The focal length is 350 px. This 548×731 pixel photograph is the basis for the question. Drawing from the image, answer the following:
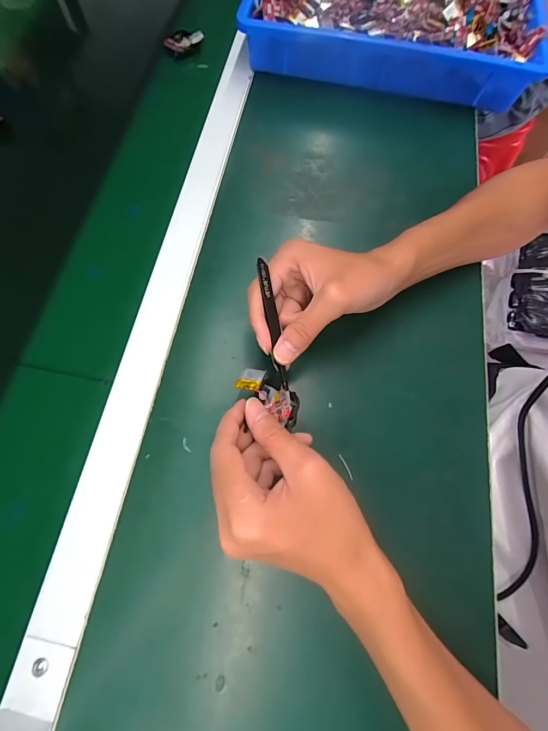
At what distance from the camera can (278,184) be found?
1.249ft

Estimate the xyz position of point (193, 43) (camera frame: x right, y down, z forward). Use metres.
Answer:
(-0.112, -0.446, 0.432)

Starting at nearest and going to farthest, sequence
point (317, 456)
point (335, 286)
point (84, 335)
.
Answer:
point (317, 456) < point (335, 286) < point (84, 335)

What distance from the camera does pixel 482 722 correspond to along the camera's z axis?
8.68 inches

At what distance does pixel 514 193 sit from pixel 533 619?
1.337 feet

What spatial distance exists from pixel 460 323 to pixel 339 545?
0.805 ft

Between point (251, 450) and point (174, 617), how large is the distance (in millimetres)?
138

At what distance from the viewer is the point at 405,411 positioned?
1.069 feet

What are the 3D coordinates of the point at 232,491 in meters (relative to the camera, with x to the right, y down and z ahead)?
(-0.026, 0.074, 0.216)

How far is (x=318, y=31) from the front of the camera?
14.37 inches

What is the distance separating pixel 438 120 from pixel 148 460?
0.53 metres

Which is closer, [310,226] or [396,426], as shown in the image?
[396,426]

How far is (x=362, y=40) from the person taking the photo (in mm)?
366

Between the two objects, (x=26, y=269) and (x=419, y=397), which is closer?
(x=419, y=397)

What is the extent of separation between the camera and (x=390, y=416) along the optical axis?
0.33 meters

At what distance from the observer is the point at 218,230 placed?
1.209ft

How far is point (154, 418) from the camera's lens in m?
0.31

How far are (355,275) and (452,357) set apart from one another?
150 mm

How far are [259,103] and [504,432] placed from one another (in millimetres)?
516

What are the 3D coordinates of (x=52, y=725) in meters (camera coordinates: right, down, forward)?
(-0.150, 0.241, 0.255)

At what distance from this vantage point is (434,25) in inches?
15.56

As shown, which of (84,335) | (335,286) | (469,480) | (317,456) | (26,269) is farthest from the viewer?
(26,269)
